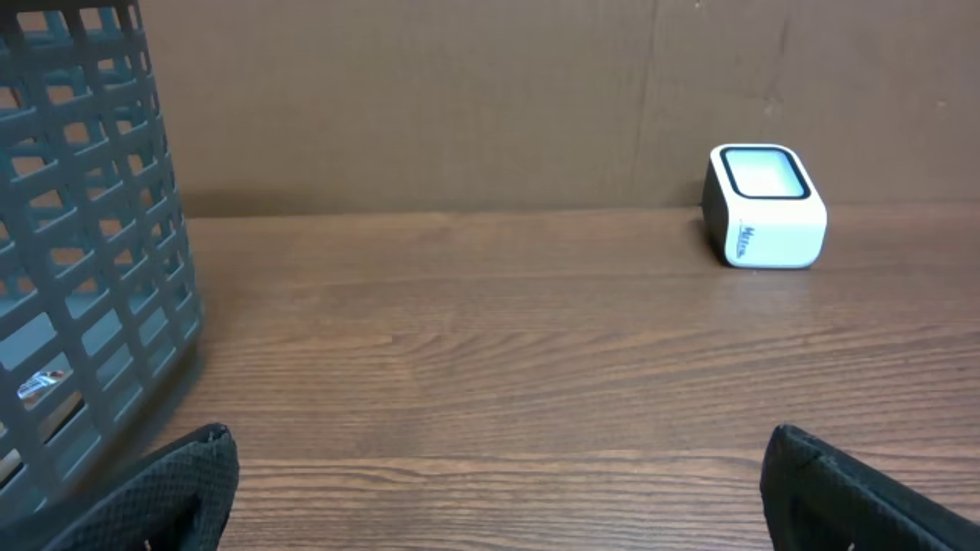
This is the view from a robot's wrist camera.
(1) Give me the depth of the grey plastic basket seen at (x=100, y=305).
[1] 4.5 inches
[2] 10.7 inches
[3] 7.0 inches
[4] 3.0 inches
Solution: 2
(2) does the gripper need to shift left to line up with the grey plastic basket
[1] No
[2] Yes
Solution: 2
